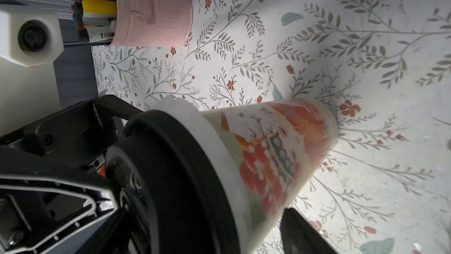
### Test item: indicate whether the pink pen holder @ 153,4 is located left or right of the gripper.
Left.

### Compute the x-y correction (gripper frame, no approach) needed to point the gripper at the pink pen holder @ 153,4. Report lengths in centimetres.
7.7 cm left; 7.4 cm up.

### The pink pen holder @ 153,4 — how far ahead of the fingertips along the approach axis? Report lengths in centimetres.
23.8 cm.

